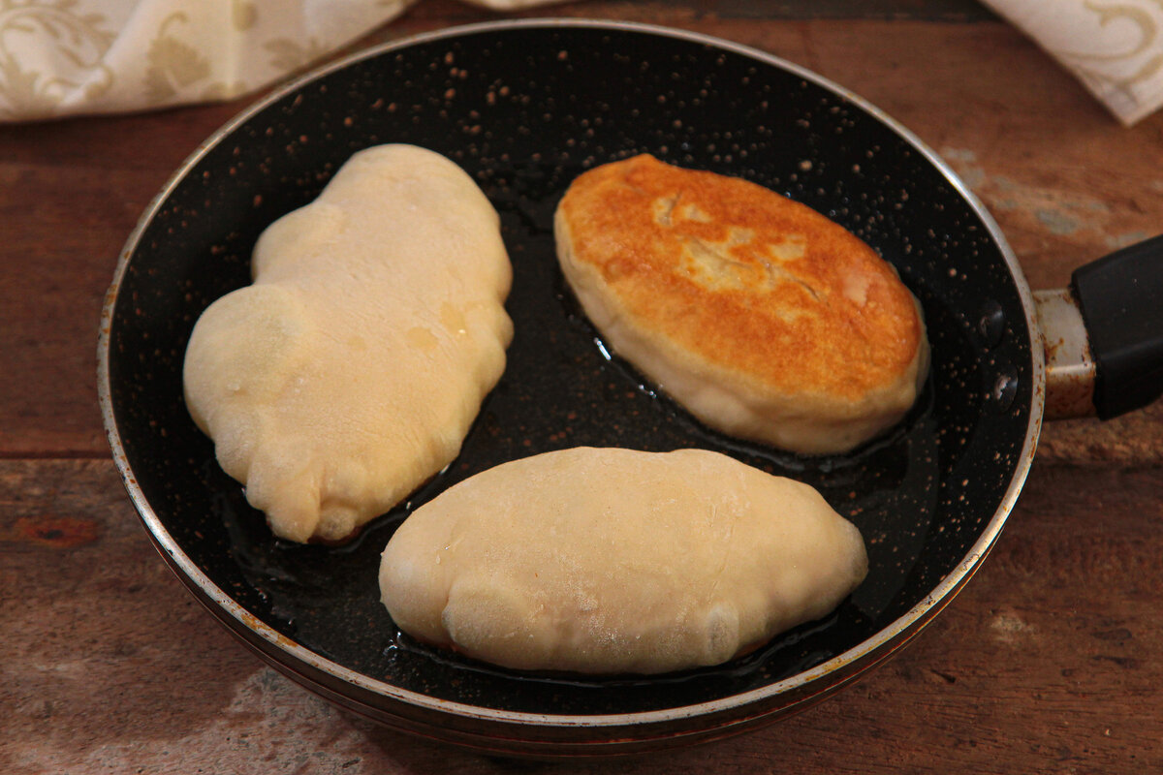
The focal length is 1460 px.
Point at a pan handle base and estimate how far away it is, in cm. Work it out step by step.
Pixel: (1065, 356)
Edges: (1054, 290), (1075, 416)
Size in the image = √((1075 - 1054)² + (416 - 290)²) = 128 px
True size ≈ 3.4 cm
Distance = focal length · true size / size in the image = 1460 · 3.4 / 128 = 38.8 cm
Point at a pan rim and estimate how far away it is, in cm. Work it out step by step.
Pixel: (495, 715)
Edges: (98, 366), (1033, 456)
Size in the image = √((1033 - 98)² + (456 - 366)²) = 939 px
True size ≈ 21.6 cm
Distance = focal length · true size / size in the image = 1460 · 21.6 / 939 = 33.6 cm
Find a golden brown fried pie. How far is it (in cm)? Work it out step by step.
Pixel: (743, 306)
Edges: (562, 201), (911, 403)
Size in the image = √((911 - 562)² + (403 - 201)²) = 403 px
True size ≈ 11.1 cm
Distance = focal length · true size / size in the image = 1460 · 11.1 / 403 = 40.2 cm
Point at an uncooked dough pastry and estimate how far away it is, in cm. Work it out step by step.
Pixel: (616, 563)
Edges: (379, 573), (864, 552)
Size in the image = √((864 - 379)² + (573 - 552)²) = 485 px
True size ≈ 11.7 cm
Distance = focal length · true size / size in the image = 1460 · 11.7 / 485 = 35.2 cm
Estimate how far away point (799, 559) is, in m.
0.357
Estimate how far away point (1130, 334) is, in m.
0.375
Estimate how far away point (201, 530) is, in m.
0.375
